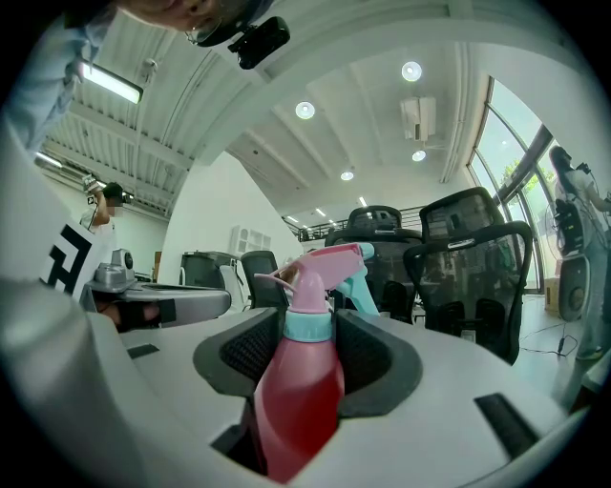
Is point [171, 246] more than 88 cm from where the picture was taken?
Yes
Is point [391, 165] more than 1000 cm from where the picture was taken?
No
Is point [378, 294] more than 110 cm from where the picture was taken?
No
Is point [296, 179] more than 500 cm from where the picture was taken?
Yes
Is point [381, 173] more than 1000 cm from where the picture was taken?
No
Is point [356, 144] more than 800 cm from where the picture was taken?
No
